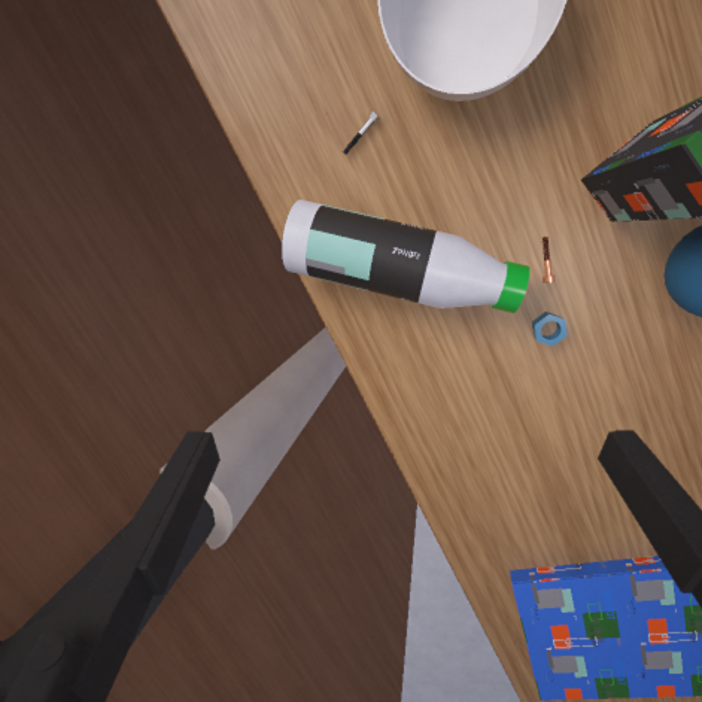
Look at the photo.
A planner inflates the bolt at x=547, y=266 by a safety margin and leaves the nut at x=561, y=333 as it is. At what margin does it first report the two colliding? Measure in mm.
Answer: 20 millimetres
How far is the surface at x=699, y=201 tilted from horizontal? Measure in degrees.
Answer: 90°
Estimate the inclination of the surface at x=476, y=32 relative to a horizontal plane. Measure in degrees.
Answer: 0°
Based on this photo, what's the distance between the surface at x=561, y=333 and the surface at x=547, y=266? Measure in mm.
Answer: 45 millimetres
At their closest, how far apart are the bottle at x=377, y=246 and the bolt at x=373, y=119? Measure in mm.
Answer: 36 millimetres
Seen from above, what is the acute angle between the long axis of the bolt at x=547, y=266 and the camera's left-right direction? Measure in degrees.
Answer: 77°
